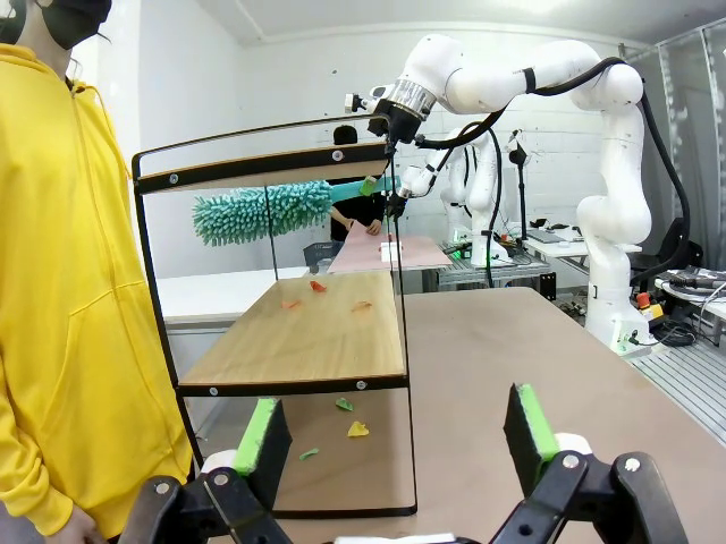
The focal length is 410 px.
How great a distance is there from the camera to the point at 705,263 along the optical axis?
2.68 metres

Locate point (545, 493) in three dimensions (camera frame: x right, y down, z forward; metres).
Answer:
(0.047, 0.054, 0.094)

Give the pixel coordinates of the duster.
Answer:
[263, 211]

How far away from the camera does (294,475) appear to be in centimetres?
43.6

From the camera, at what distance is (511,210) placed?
2.96 m

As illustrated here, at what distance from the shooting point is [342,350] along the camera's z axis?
376 millimetres

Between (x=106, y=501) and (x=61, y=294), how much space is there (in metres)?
0.27

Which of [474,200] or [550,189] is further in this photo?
[550,189]

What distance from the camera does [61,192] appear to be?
37.3 cm

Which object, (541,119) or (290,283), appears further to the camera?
(541,119)

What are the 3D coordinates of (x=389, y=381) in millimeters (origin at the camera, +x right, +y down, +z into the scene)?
(15, 71, 321)

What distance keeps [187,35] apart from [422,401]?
8.741 ft

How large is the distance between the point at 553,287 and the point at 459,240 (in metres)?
0.69

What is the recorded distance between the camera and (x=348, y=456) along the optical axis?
0.47 metres

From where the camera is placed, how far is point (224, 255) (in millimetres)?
2694

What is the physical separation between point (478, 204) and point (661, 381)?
138.8cm

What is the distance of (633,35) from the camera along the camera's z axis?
2.79 metres

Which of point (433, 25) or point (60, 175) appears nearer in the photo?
point (60, 175)
